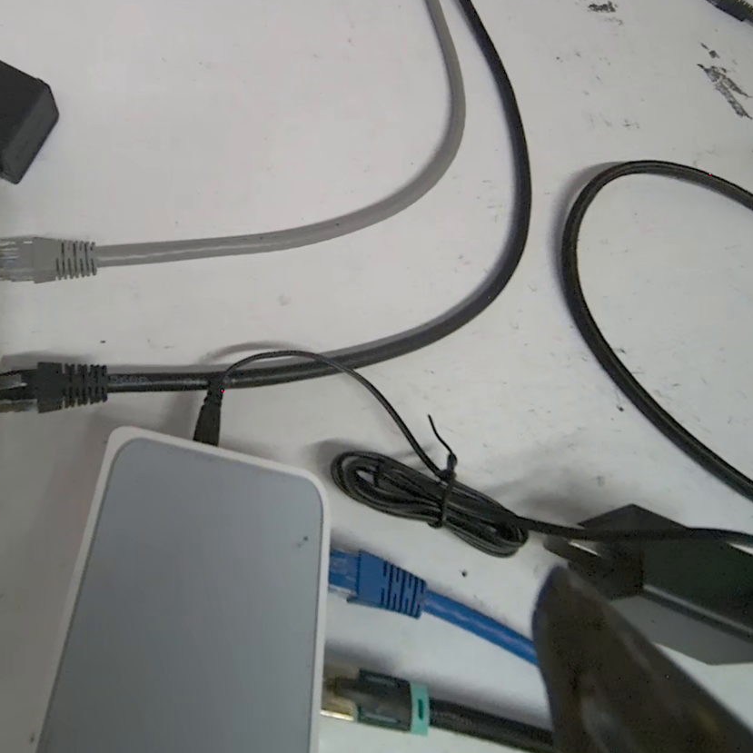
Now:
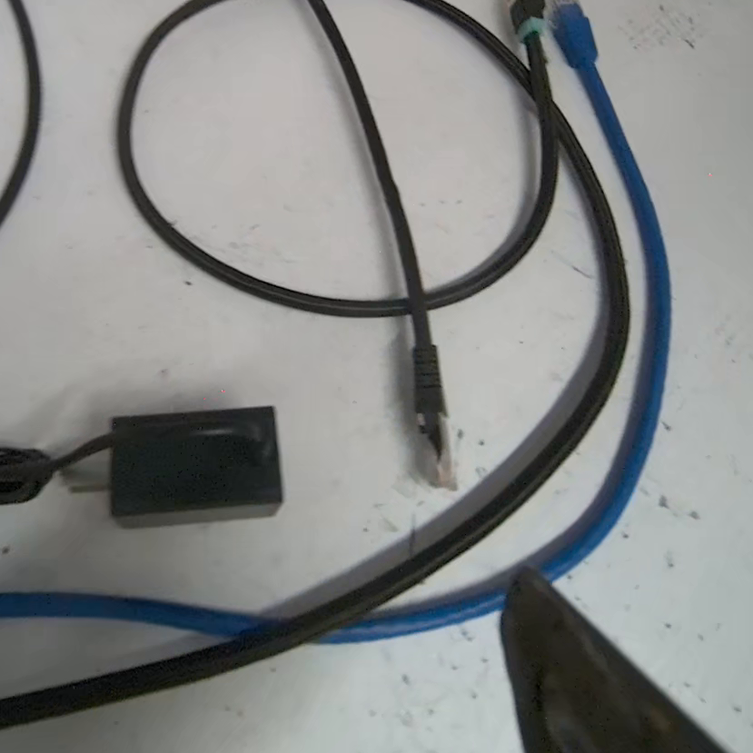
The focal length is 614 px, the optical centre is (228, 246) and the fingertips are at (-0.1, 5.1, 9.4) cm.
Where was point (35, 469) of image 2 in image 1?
[517, 523]
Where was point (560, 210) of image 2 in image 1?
out of view
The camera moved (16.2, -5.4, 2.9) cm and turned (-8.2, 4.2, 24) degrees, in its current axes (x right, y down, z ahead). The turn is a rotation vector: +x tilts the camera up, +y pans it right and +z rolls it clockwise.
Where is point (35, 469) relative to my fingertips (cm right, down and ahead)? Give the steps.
Match in image 1: (517, 523)
Lens distortion: small
Without the rotation = (517, 523) rotated by (8.2, -4.2, -24) degrees = (518, 298)
Disparity in x = 518 − 35 = 483 px
Pixels from centre = 518 − 228 = 290 px
Depth = (focal length × move right − pixels from centre × move ahead) / disparity = (614 × 16.2 − 290 × 2.9) / 483 = (9946.8 − 841) / 483 = 9105.8 / 483 = 18.9 cm
Right of the camera ≈ -5.9 cm
Down from the camera ≈ 6.4 cm
From the fingertips = (right, down, depth) − fingertips = (-5.9, 6.4, 18.9) − (-0.1, 5.1, 9.4) = (-5.8, 1.3, 9.5) cm
Between the fingers? no
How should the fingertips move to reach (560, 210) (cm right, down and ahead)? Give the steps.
Match in image 1: out of view, so can't triangulate
Estimated depth ≈ 25.7 cm
Right of the camera = (x − centre x) × depth / focal length = (560 − 228) × 25.7 / 614 = 13.9 cm
Down from the camera = (y − centre y) × depth / focal length = (210 − 246) × 25.7 / 614 = -1.5 cm
From the fingertips = (right, down, depth) − fingertips = (13.9, -1.5, 25.7) − (-0.1, 5.1, 9.4) = (14.0, -6.6, 16.3) cm
Between the fingers? no
